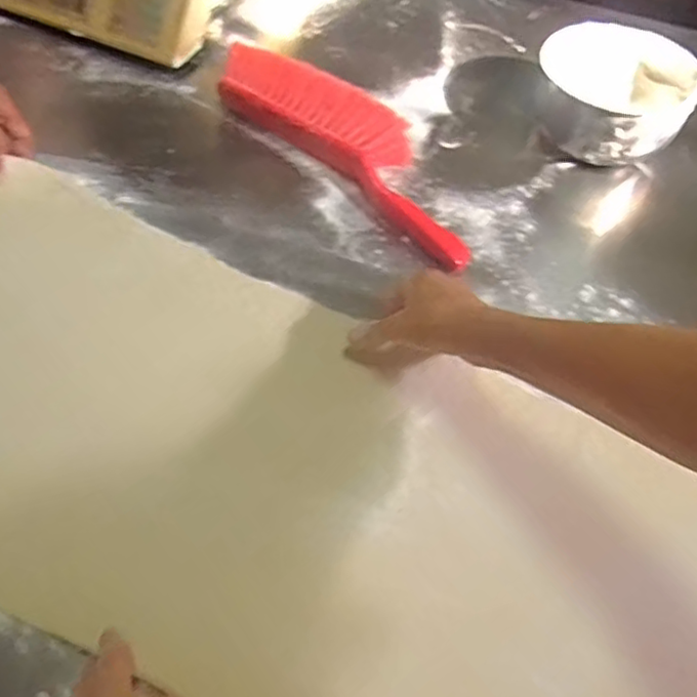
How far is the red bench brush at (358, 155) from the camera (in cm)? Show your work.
Edges: (224, 68), (468, 250)
Real size parallel to the image plane ≈ 31.9 cm
Size in the image = √((468 - 224)² + (250 - 68)²) = 304 px
Focal length ≈ 650 px
Depth = focal length × real size / size in the image = 650 × 31.9 / 304 = 68.2 cm
